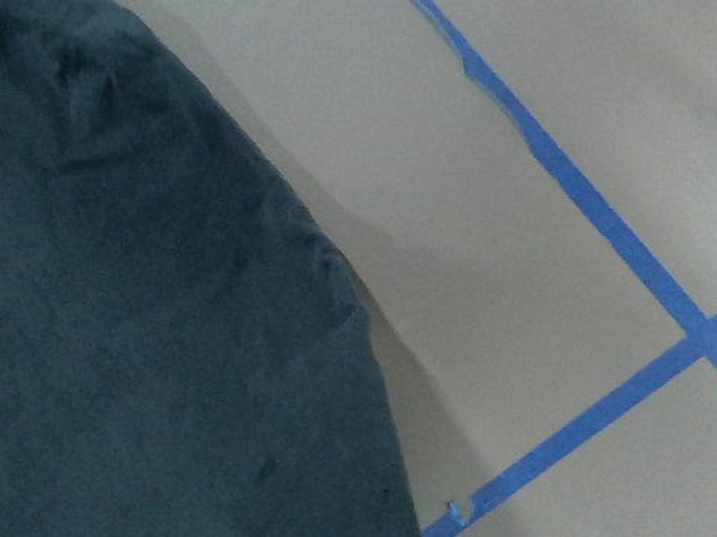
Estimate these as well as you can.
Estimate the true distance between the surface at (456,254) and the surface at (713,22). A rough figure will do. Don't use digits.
One hundred thirty-four millimetres
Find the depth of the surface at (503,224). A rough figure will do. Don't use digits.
Two hundred eighty-four millimetres
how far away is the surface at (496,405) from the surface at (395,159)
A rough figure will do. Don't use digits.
One hundred fourteen millimetres
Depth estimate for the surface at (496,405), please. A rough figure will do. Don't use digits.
Two hundred ninety-two millimetres
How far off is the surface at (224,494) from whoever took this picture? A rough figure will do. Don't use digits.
Two hundred seventy-two millimetres
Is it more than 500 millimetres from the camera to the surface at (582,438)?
Nope
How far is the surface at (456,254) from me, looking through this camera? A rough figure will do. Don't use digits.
Two hundred ninety-one millimetres
